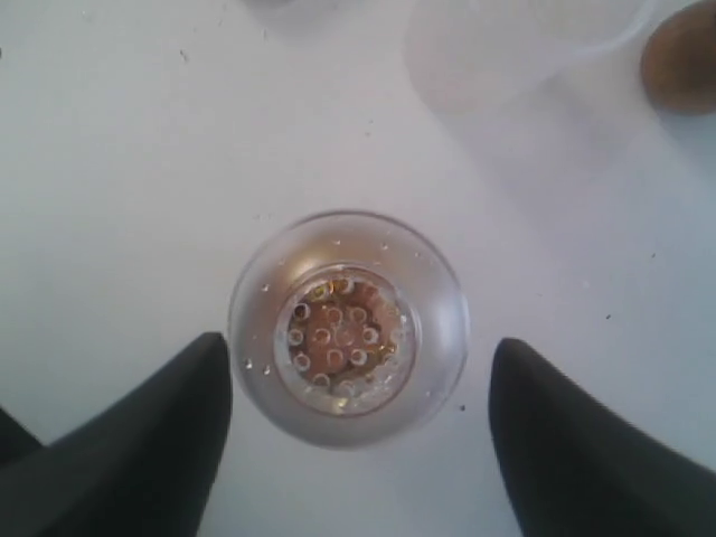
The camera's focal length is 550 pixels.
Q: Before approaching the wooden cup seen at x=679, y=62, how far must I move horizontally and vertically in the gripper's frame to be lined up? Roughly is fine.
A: right by 21 cm; up by 6 cm
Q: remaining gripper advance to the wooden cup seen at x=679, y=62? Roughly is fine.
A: 27 cm
